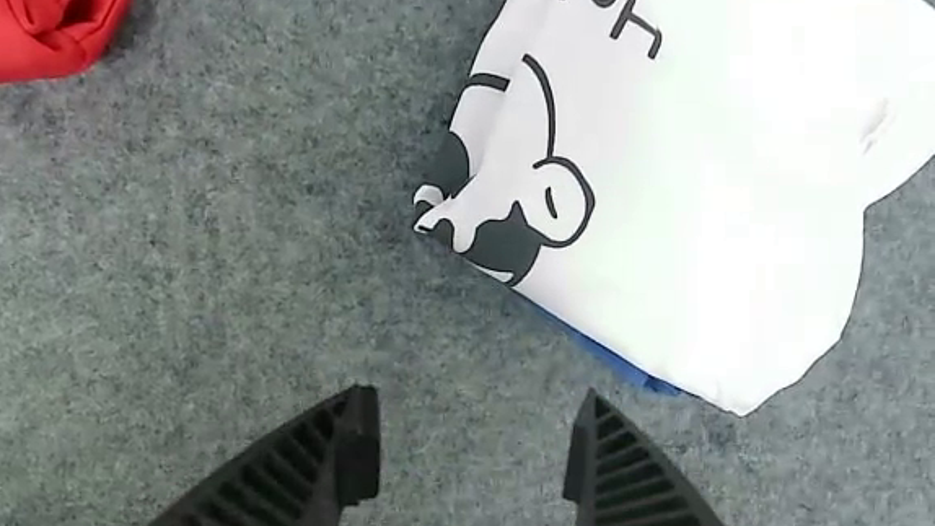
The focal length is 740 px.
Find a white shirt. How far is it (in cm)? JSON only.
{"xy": [707, 144], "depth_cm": 23.5}
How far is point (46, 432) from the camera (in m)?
0.248
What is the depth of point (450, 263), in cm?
27.1
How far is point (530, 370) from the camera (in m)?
0.281
